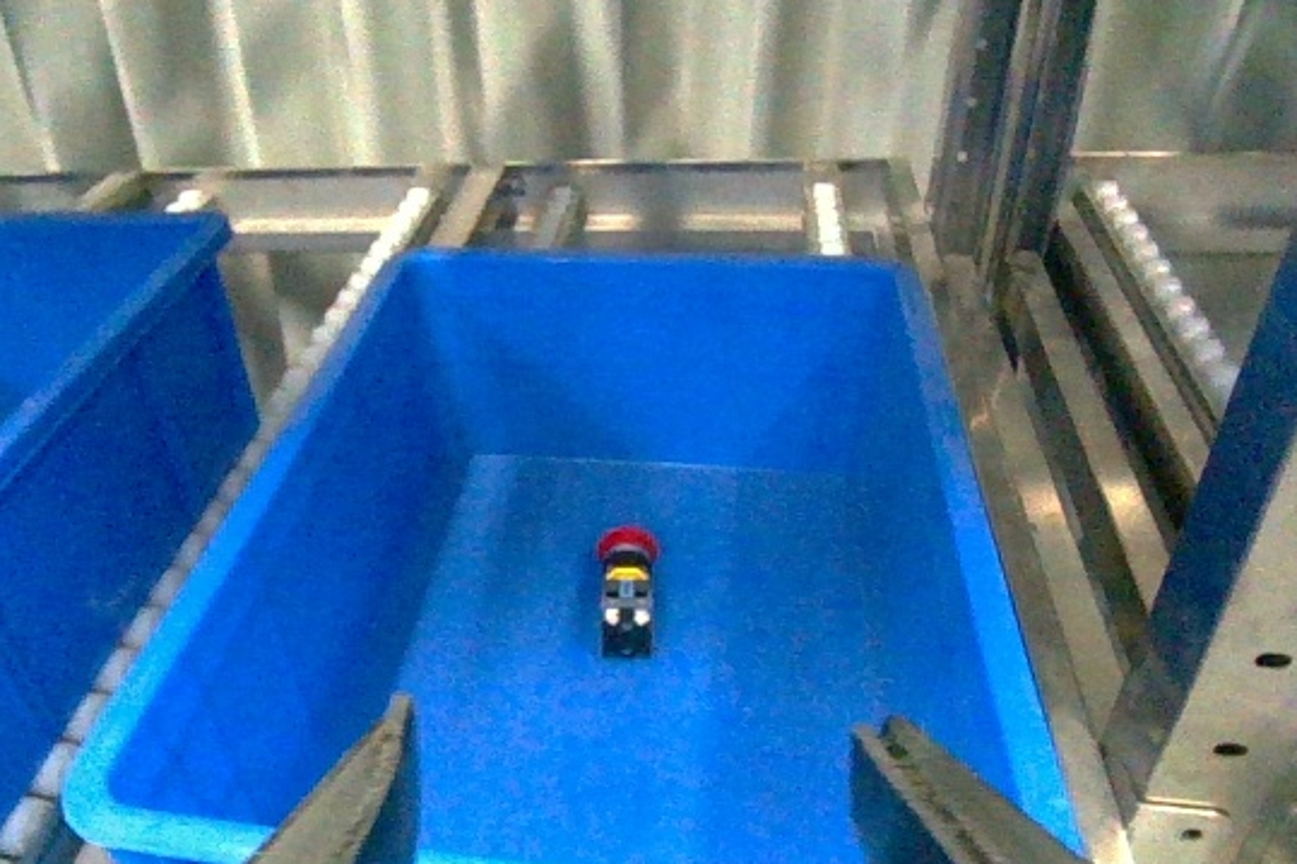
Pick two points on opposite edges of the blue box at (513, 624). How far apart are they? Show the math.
Physical size ≈ 32.7 cm
Endpoints: (194, 575), (1041, 707)
Apparent size = √((1041 − 194)² + (707 − 575)²) = 857 px
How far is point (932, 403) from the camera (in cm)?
49.0
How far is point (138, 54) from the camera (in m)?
1.060
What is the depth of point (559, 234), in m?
0.988
